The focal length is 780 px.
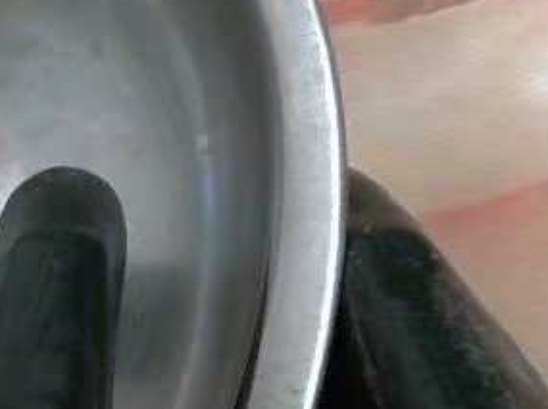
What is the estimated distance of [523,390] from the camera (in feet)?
0.211

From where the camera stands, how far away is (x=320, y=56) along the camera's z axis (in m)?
0.088

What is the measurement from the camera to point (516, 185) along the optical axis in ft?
0.355

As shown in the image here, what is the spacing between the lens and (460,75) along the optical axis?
0.118 m

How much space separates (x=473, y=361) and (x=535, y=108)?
0.194 feet

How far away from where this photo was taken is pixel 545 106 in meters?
0.114

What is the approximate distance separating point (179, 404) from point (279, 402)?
1.16 inches

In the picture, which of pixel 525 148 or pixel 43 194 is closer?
pixel 43 194

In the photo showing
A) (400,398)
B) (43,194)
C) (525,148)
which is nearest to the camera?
(400,398)

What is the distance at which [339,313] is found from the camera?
0.229 feet

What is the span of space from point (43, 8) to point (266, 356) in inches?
3.58

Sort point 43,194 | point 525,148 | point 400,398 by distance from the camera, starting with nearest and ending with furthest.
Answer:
1. point 400,398
2. point 43,194
3. point 525,148

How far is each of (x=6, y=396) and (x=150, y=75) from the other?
7.2 centimetres

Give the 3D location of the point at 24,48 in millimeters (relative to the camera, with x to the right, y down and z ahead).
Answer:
(-45, -28, 134)

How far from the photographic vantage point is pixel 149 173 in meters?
0.114

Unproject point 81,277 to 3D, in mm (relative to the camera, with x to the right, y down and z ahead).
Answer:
(-18, 7, 70)

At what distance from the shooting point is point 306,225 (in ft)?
0.243

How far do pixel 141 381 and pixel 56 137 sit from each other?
0.151ft

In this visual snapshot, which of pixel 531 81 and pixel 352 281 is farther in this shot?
pixel 531 81

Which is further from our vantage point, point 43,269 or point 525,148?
point 525,148

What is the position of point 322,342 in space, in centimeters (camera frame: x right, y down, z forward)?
(0.4, 1.2, 6.8)

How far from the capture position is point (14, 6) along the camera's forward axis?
0.137 meters
